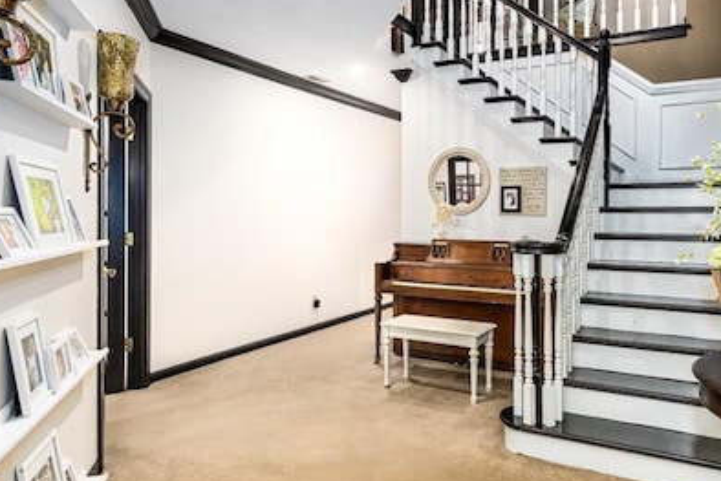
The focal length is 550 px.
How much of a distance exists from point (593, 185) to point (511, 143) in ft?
3.61

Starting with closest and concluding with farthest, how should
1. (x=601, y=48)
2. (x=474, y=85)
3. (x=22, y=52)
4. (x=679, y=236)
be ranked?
(x=22, y=52) < (x=679, y=236) < (x=601, y=48) < (x=474, y=85)

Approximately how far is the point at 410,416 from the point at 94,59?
2.51m

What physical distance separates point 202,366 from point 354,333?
1.62 meters

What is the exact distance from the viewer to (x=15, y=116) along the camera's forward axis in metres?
1.84

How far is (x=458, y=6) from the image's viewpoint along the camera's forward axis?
467 centimetres

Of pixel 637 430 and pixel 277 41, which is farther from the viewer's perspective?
pixel 277 41

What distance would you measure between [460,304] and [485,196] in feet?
3.09

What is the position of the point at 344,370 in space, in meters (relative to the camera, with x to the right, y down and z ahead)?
(-0.10, 0.98, 4.30)

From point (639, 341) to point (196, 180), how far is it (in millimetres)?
3288

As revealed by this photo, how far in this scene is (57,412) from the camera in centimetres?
220

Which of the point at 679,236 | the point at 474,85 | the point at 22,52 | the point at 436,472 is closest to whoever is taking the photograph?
the point at 22,52

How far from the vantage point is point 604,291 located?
10.7ft

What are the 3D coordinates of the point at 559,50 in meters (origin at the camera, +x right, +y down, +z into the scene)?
(1.59, -1.52, 4.16)

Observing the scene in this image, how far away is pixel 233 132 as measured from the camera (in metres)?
4.65

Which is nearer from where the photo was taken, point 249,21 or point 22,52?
point 22,52

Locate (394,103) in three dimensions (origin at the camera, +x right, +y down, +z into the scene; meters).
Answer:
(0.44, -1.72, 6.76)

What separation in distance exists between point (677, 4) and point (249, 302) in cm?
457

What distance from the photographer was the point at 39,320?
202cm

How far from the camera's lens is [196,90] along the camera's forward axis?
430 centimetres

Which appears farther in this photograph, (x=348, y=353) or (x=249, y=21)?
(x=348, y=353)

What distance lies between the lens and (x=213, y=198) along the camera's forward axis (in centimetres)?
450

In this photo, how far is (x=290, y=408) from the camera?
138 inches
